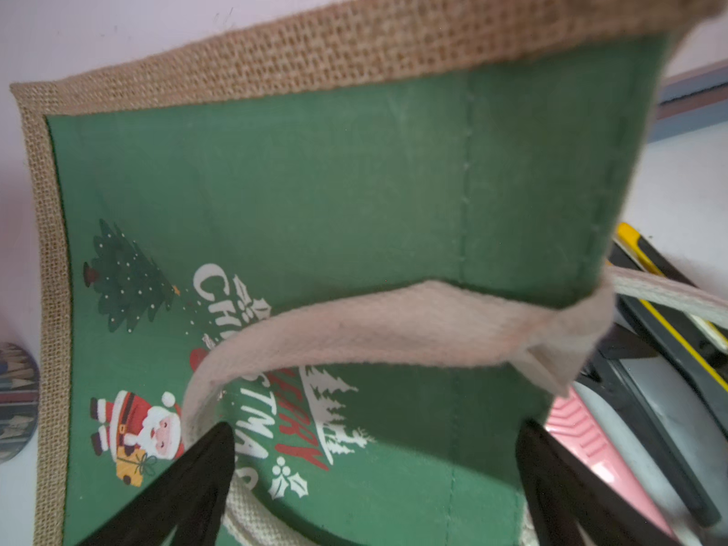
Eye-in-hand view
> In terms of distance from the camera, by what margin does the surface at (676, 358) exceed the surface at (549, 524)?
by 2.8 in
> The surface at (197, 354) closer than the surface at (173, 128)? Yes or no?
No
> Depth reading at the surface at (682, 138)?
Roughly 6.7 in from the viewpoint.
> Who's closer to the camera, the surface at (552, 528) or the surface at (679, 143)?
The surface at (552, 528), it seems.
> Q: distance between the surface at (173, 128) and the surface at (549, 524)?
The distance is about 6.3 in.
